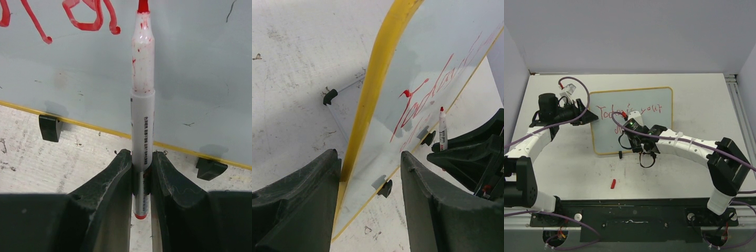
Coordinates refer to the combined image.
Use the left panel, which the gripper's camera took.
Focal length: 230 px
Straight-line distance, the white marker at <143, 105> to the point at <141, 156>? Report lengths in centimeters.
2.9 centimeters
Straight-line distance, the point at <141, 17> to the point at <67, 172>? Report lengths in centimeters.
18.0 centimeters
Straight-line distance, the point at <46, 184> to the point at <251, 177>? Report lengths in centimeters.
20.6 centimeters
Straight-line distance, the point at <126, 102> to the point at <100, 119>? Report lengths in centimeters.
3.6 centimeters
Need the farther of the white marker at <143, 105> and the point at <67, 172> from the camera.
the point at <67, 172>
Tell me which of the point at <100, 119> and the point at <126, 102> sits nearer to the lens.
the point at <126, 102>
